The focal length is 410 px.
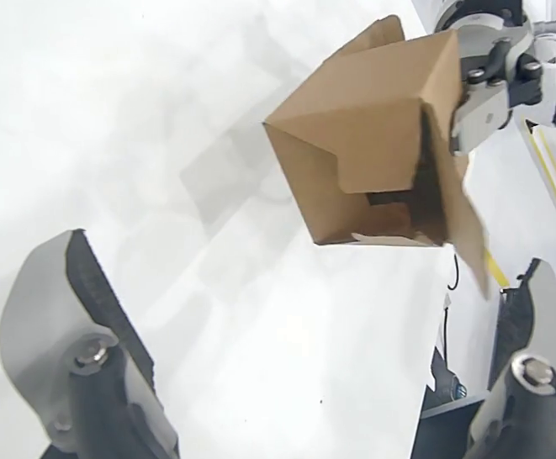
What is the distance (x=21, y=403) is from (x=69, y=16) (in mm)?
217

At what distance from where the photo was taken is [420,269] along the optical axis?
50.1 centimetres

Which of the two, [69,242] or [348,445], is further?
[348,445]

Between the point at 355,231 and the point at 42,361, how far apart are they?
0.17 metres

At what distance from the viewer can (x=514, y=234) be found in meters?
2.38

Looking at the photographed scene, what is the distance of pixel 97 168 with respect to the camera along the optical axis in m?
0.25

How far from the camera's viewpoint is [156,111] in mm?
281

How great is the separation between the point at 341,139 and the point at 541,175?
3529 millimetres

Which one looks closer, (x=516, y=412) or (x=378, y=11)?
(x=516, y=412)

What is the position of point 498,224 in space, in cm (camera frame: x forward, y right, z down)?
(226.5, 130.7, -3.0)

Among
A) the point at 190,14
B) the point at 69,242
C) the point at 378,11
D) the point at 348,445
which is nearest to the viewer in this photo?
the point at 69,242

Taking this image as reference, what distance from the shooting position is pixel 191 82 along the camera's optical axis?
305 mm

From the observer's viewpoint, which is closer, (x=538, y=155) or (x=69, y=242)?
(x=69, y=242)

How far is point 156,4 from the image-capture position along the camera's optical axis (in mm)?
294

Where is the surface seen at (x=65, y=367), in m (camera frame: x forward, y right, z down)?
(0.076, -0.039, 0.025)

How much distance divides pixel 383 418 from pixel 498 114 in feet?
1.03

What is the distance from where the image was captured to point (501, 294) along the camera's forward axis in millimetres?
2138

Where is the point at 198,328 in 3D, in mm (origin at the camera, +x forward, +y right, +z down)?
(273, -52, 66)

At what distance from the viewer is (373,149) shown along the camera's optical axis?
17.3 cm

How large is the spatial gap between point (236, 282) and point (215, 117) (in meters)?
0.13

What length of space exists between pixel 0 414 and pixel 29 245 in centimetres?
8.1

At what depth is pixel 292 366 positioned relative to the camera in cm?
32.3

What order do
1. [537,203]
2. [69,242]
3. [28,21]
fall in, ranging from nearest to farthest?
[69,242] < [28,21] < [537,203]
